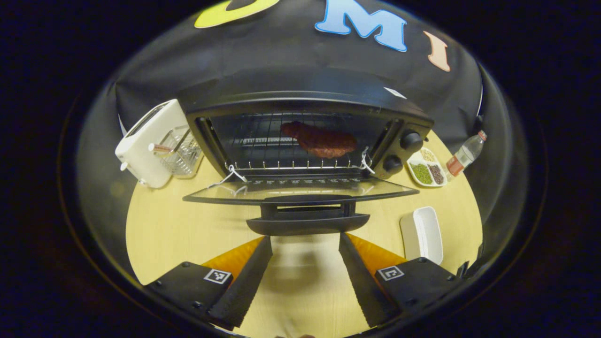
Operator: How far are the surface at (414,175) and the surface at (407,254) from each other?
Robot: 21.5 centimeters.
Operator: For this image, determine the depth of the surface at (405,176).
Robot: 31.4 centimeters.
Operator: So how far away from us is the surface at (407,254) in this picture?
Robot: 18.4 centimeters.
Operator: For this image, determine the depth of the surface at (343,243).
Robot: 12.8 centimeters.
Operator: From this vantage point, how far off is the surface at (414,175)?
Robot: 29.5 centimeters.
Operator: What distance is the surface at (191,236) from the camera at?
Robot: 21.2 centimeters.
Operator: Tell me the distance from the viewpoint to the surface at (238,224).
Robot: 23.6 centimeters.
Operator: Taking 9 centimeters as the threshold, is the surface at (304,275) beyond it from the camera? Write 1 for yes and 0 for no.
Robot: 1
